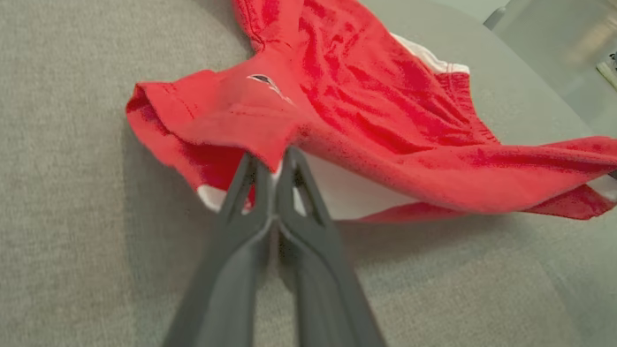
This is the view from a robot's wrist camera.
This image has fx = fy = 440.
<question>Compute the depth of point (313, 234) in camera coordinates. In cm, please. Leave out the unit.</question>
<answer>8.1</answer>
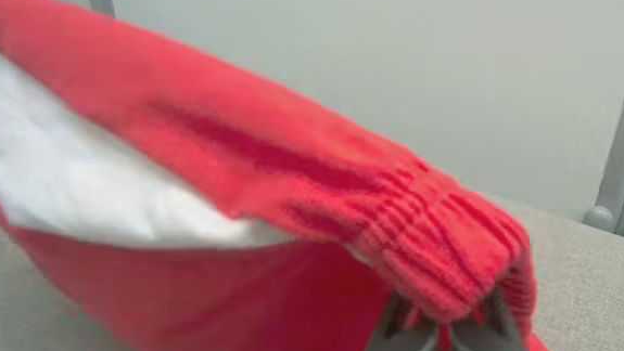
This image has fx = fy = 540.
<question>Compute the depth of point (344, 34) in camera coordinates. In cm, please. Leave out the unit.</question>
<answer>77.1</answer>
